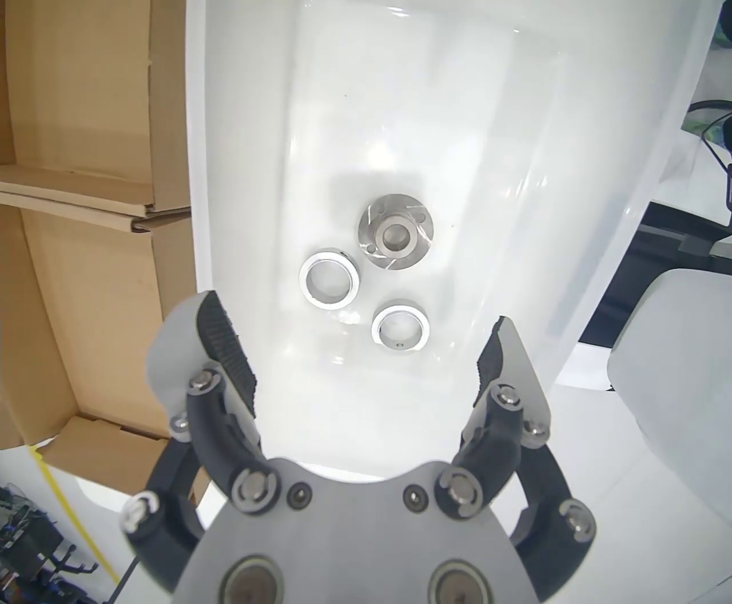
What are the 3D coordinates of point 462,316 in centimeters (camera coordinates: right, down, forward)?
(9.0, 0.9, 23.3)

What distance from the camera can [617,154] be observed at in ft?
0.57

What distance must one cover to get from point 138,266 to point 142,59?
0.16 m

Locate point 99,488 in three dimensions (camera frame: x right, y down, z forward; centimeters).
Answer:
(-43.3, 30.7, 42.0)

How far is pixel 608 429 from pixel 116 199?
5.500 ft

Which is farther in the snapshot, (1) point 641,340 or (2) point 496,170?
(1) point 641,340

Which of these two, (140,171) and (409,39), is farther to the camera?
(140,171)

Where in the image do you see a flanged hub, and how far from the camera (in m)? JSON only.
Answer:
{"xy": [396, 238], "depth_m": 0.194}

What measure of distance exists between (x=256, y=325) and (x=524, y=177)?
0.25 m

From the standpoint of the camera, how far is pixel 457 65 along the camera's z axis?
166mm

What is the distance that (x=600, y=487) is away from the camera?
4.175ft

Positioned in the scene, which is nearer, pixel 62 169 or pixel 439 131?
pixel 439 131

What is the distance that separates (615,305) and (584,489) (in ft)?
4.36

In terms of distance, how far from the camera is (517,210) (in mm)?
195

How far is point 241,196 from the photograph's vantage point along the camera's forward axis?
211mm

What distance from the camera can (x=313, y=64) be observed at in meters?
0.17

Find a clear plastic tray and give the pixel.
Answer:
(515,173)

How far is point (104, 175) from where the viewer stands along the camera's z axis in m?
0.21

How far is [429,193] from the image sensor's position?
198 mm
